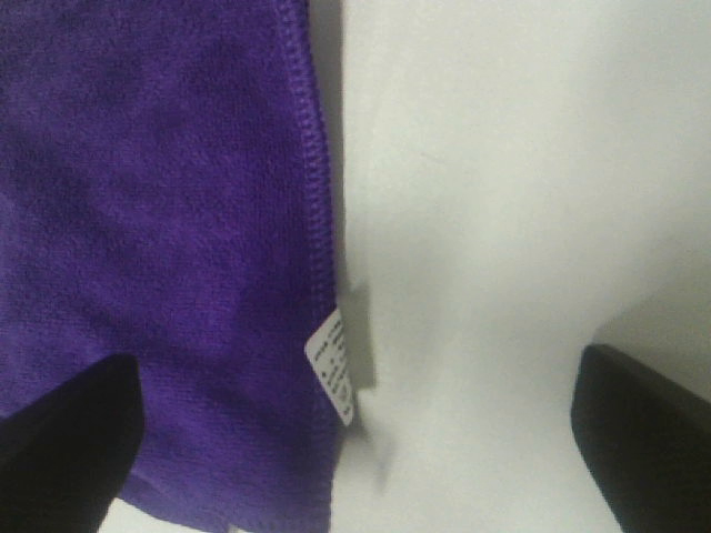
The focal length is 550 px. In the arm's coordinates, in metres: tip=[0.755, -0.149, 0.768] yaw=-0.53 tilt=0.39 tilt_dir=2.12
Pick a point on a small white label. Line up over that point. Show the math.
Small white label: at (336, 376)
Spot straight below the gripper: (370, 373)
Error right in the image ~ -0.006 m
Error up in the image ~ 0.002 m
Image right, in the arm's axes = (cos(yaw), sin(yaw)) = (cos(-0.53), sin(-0.53)) = (0.863, -0.506)
Image up, in the arm's axes = (-sin(yaw), cos(yaw)) = (0.506, 0.863)
Move = error right * image right + error up * image up = -0.006 * (0.863, -0.506) + 0.002 * (0.506, 0.863) = (-0.004, 0.005) m
Goal = tip + move = (0.755, -0.149) + (-0.004, 0.005) = (0.751, -0.144) m
Distance to move = sqrt((-0.004)**2 + 0.005**2) = 0.006 m
Lined up before moving (within 0.02 m)? 0.006 < 0.02, so yes
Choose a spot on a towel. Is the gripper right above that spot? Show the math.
Towel: at (156, 254)
Spot straight below the gripper: (370, 373)
Error right in the image ~ -0.055 m
Error up in the image ~ 0.025 m
Image right, in the arm's axes = (cos(yaw), sin(yaw)) = (cos(-0.53), sin(-0.53)) = (0.863, -0.506)
Image up, in the arm's axes = (-sin(yaw), cos(yaw)) = (0.506, 0.863)
Move = error right * image right + error up * image up = -0.055 * (0.863, -0.506) + 0.025 * (0.506, 0.863) = (-0.035, 0.049) m
Goal = tip + move = (0.755, -0.149) + (-0.035, 0.049) = (0.720, -0.100) m
Distance to move = sqrt((-0.035)**2 + 0.049**2) = 0.060 m
Lined up (within 0.02 m)? 0.060 >= 0.02, so no
